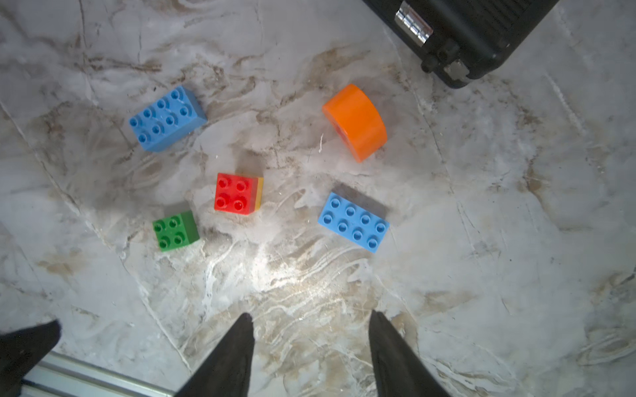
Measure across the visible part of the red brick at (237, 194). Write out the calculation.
Real size ≈ 3.1 cm
Edge pixels: (236, 213), (240, 176)
Size in the image = √((240 - 236)² + (213 - 176)²) = 37 px
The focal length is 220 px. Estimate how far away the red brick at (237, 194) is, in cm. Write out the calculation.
Distance from the camera = focal length · real size / size in the image = 220 · 3.1 / 37 = 18.4 cm
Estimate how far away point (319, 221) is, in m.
0.22
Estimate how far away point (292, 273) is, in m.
0.24
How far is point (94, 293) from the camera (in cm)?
25.8
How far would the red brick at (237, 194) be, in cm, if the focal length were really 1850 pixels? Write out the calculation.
Distance from the camera = focal length · real size / size in the image = 1850 · 3.1 / 37 = 155.0 cm
